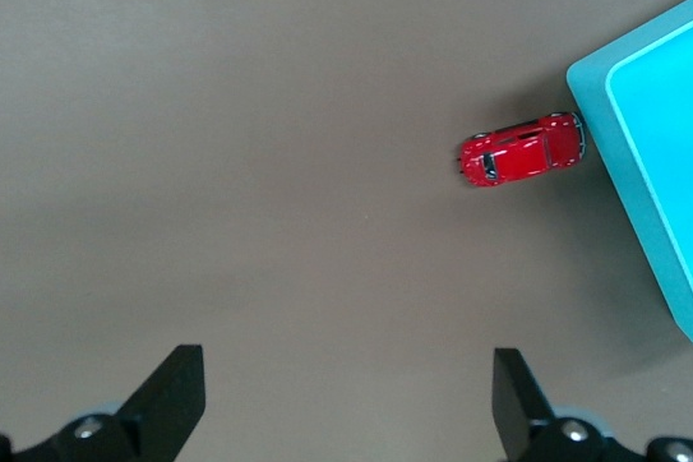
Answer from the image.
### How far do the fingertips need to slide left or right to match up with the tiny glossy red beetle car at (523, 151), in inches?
5.1 inches to the right.

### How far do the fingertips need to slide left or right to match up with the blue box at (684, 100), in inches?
11.1 inches to the right.

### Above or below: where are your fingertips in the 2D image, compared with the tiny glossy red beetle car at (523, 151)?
Below.

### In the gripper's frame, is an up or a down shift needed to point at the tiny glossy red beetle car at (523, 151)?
Up.

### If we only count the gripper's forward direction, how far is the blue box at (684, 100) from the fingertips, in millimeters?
About 287 millimeters.

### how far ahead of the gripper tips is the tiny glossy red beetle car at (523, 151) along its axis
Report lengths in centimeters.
About 25.8 centimeters.

